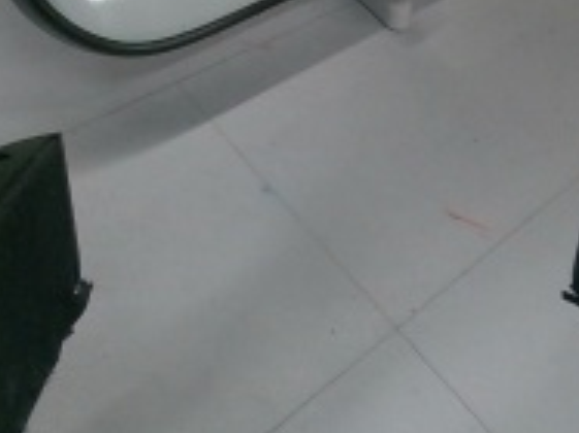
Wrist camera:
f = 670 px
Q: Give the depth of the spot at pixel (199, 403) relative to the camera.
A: Somewhere near 14.6 cm.
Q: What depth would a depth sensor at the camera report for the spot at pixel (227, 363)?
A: About 15.2 cm.
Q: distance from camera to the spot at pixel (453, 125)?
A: The camera is 21.0 cm from the spot at pixel (453, 125).
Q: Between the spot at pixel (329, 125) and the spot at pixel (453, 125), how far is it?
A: Roughly 4.1 cm in a straight line.
